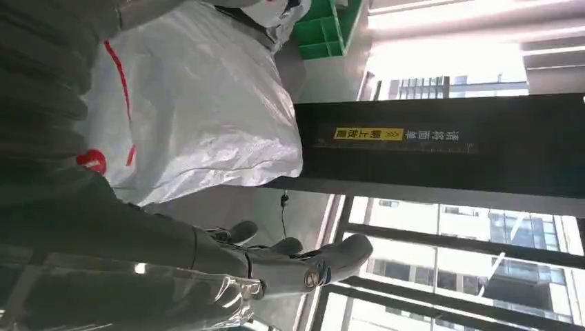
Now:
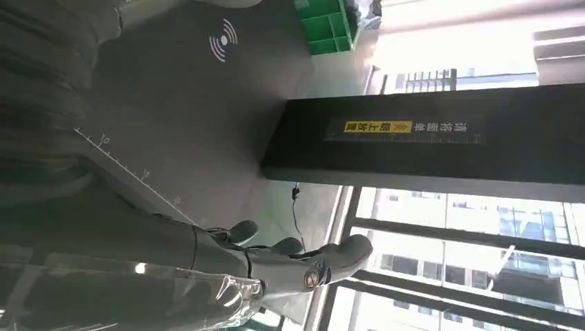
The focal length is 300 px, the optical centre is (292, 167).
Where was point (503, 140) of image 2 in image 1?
[496, 150]
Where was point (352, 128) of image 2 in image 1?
[342, 135]
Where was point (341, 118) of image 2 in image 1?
[331, 124]
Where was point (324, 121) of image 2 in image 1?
[314, 127]
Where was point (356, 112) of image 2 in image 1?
[346, 118]
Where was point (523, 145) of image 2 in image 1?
[516, 156]
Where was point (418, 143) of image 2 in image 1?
[409, 152]
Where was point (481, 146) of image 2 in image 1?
[473, 156]
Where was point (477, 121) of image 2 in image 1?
[470, 129]
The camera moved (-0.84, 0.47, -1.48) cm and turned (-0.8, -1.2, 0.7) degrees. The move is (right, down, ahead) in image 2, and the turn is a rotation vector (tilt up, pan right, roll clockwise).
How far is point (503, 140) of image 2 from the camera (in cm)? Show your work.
Same point in image 1: (496, 150)
Lens distortion: small
Without the rotation = (496, 150) rotated by (0.8, 1.2, -0.7) degrees = (505, 143)
Disparity in y = 143 − 140 = 3 px, too small to triangulate
Depth by eye ≈ 34.3 cm
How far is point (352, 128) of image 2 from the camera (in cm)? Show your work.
Same point in image 1: (342, 135)
Lens distortion: small
Without the rotation = (342, 135) rotated by (0.8, 1.2, -0.7) degrees = (348, 130)
Disparity in x = 348 − 352 = -4 px, too small to triangulate
Depth by eye ≈ 43.9 cm
